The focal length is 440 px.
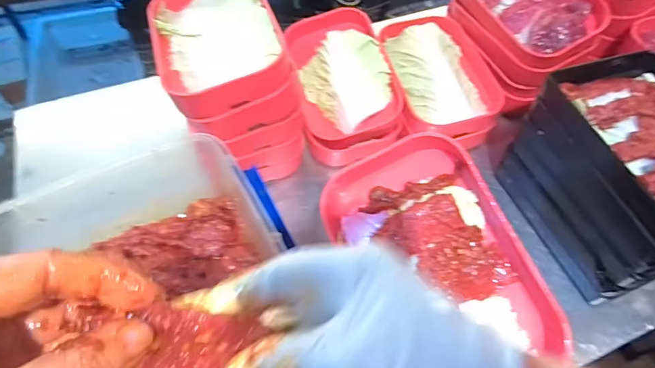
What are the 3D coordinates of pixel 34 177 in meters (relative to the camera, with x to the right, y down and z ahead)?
(-0.367, -0.010, 0.562)

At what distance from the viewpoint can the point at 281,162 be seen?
20.85 inches

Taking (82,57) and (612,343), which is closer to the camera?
(612,343)

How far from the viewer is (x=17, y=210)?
403 mm

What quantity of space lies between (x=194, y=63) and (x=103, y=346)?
1.083ft

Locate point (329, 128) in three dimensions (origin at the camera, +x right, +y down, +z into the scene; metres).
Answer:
(0.003, -0.071, 0.558)

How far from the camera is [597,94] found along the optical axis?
0.420 meters

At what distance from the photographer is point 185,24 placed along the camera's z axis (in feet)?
1.545

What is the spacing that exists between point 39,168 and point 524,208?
60.3cm

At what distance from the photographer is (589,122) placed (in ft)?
1.264

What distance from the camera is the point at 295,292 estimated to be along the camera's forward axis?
21.0 centimetres

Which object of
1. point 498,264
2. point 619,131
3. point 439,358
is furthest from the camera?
point 619,131

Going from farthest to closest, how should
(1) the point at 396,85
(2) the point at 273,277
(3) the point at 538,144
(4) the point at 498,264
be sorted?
1. (1) the point at 396,85
2. (3) the point at 538,144
3. (4) the point at 498,264
4. (2) the point at 273,277

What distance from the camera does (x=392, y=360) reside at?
0.587ft

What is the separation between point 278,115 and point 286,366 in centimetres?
30.3

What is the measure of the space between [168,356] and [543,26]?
0.531m

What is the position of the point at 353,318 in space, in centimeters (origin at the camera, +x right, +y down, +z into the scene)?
(1.1, 5.7, 19.3)

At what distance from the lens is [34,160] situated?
1.853 feet

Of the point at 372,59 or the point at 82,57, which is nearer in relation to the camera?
the point at 372,59

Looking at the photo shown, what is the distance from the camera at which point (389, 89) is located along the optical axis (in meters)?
0.534

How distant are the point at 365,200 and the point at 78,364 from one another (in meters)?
0.252

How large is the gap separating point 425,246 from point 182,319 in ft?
0.632

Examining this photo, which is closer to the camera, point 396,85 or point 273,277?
point 273,277
